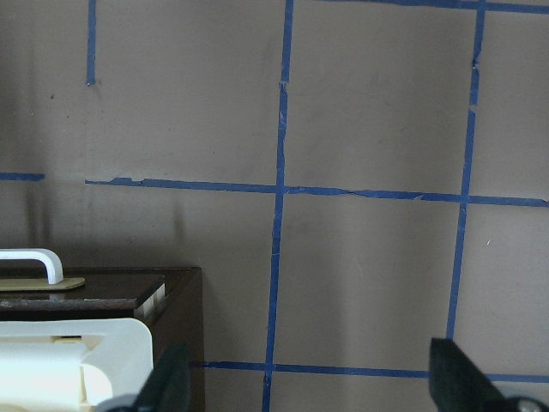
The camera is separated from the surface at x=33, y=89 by 493 mm.
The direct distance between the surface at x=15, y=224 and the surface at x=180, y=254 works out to 215 mm.
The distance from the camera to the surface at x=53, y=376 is 242 mm.
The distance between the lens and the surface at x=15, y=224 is 509 mm.
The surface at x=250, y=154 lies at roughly 502 mm from the camera.
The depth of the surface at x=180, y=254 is 515 mm.
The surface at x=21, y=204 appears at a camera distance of 507 mm.
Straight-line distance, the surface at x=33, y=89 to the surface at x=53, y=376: 390 mm.
